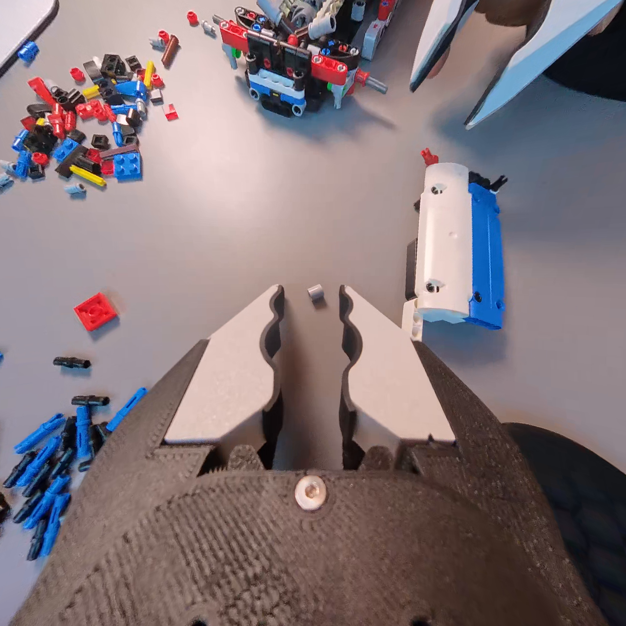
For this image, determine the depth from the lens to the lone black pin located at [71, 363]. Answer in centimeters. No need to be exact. 14
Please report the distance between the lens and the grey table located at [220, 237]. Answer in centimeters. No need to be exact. 16
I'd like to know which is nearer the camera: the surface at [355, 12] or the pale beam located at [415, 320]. pale beam located at [415, 320]
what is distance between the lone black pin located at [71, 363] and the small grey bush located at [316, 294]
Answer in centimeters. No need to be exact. 14
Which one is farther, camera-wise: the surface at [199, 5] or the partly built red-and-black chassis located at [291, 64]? surface at [199, 5]
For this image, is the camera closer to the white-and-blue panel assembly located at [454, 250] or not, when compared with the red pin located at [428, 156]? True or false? true
